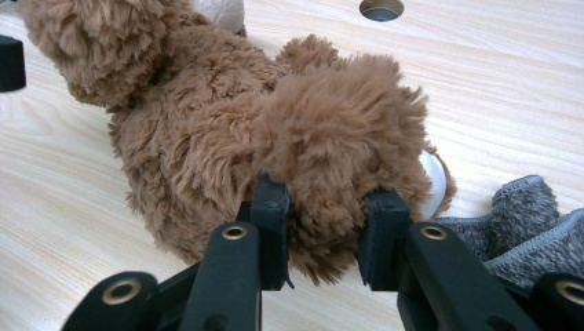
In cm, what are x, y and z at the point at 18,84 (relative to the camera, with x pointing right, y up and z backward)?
(-12.0, 3.5, -13.1)

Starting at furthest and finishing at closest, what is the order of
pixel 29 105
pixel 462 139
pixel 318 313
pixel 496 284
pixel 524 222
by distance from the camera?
pixel 29 105, pixel 462 139, pixel 318 313, pixel 524 222, pixel 496 284

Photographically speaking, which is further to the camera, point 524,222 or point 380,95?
point 524,222

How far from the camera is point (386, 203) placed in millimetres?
81

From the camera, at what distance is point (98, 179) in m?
0.259

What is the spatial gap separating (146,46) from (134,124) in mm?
40

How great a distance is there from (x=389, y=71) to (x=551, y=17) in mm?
343

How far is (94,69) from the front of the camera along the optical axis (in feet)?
0.418

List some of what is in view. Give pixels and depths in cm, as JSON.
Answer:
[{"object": "bear", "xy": [207, 138], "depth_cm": 11.1}]

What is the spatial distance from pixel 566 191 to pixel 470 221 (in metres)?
0.083

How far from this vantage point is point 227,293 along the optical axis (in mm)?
52

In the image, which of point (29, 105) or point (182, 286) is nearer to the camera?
point (182, 286)

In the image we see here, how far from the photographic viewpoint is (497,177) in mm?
226

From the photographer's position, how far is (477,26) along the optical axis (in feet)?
1.019

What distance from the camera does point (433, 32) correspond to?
0.313 meters

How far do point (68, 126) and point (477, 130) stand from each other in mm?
379

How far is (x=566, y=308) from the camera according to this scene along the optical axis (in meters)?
0.053

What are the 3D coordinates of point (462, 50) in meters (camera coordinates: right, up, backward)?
(0.170, 0.114, -0.296)
